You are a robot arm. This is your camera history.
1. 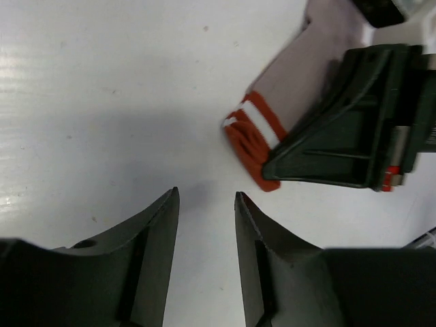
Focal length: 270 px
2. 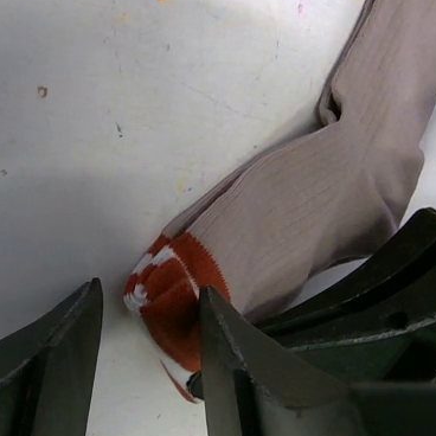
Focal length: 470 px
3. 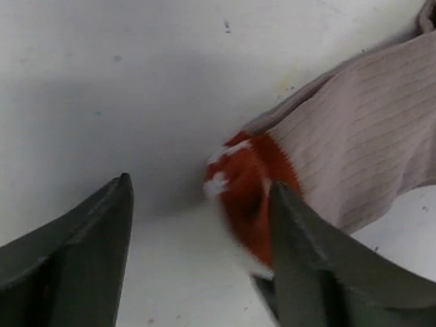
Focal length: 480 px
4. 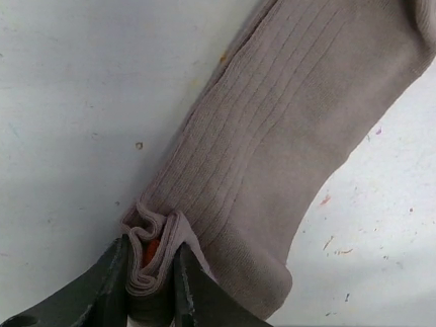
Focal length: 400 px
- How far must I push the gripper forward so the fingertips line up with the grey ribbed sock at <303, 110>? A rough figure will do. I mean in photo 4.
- 5 centimetres
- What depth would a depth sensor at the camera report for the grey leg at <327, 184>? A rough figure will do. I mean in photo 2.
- 20 centimetres
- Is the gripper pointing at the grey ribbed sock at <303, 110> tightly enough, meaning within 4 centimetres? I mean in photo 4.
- no
